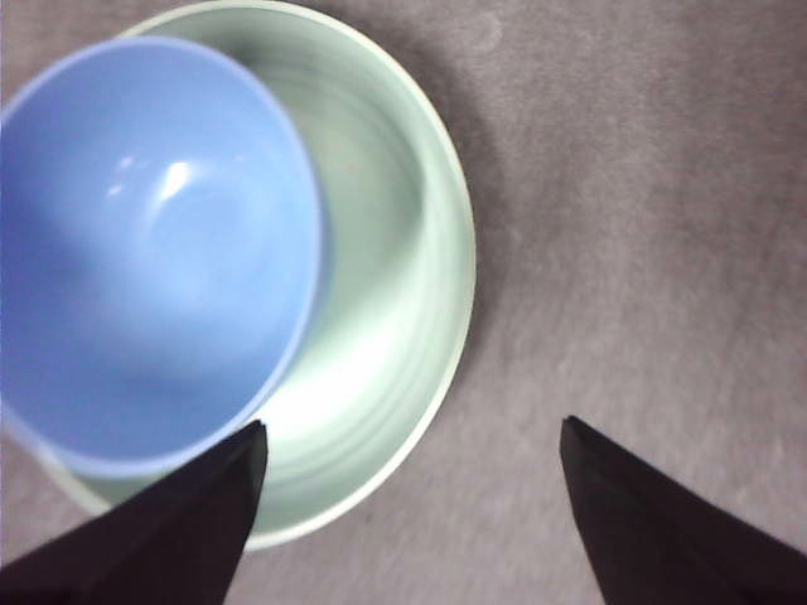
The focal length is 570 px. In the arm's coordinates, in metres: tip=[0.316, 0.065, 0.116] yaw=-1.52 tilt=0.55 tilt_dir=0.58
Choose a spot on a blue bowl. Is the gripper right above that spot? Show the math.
Blue bowl: at (164, 221)
Where the gripper would land: (487, 404)
Gap right in the picture ~ -0.135 m
Gap up in the picture ~ 0.073 m
Picture right, in the arm's axes = (cos(yaw), sin(yaw)) = (cos(-1.52), sin(-1.52)) = (0.051, -0.999)
Picture up, in the arm's axes = (-sin(yaw), cos(yaw)) = (0.999, 0.051)
Move = gap right * picture right + gap up * picture up = -0.135 * (0.051, -0.999) + 0.073 * (0.999, 0.051) = (0.066, 0.139) m
New position = tip + move = (0.316, 0.065) + (0.066, 0.139) = (0.382, 0.204) m
Distance to move = sqrt(0.066**2 + 0.139**2) = 0.154 m
Lined up (within 0.02 m)? 0.154 >= 0.02, so no
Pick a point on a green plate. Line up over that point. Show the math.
Green plate: at (362, 391)
Where the gripper would land: (487, 404)
Gap right in the picture ~ -0.049 m
Gap up in the picture ~ 0.003 m
Picture right, in the arm's axes = (cos(yaw), sin(yaw)) = (cos(-1.52), sin(-1.52)) = (0.051, -0.999)
Picture up, in the arm's axes = (-sin(yaw), cos(yaw)) = (0.999, 0.051)
Move = gap right * picture right + gap up * picture up = -0.049 * (0.051, -0.999) + 0.003 * (0.999, 0.051) = (0.000, 0.049) m
New position = tip + move = (0.316, 0.065) + (0.000, 0.049) = (0.316, 0.114) m
Distance to move = sqrt(0.000**2 + 0.049**2) = 0.049 m
Lined up to begin with (within 0.02 m)? 0.049 >= 0.02, so no
